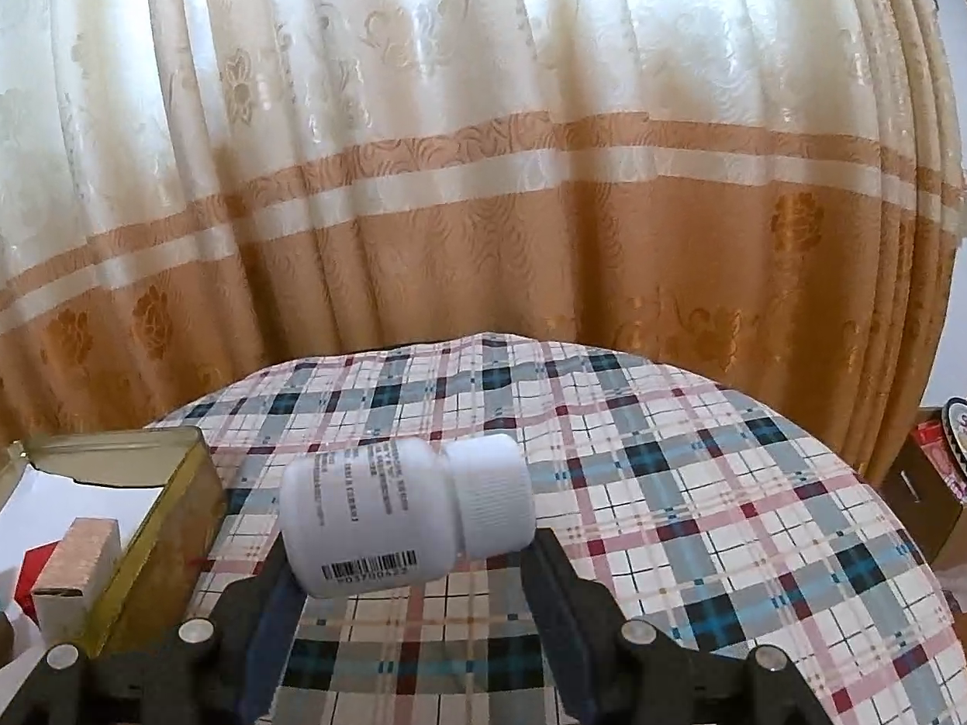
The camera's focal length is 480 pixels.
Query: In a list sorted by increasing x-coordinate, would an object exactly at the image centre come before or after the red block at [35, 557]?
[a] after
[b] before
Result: a
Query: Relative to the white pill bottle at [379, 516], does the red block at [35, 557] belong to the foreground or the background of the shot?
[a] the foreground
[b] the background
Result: b
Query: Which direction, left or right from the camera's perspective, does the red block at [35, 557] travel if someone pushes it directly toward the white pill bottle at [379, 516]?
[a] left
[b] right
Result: b
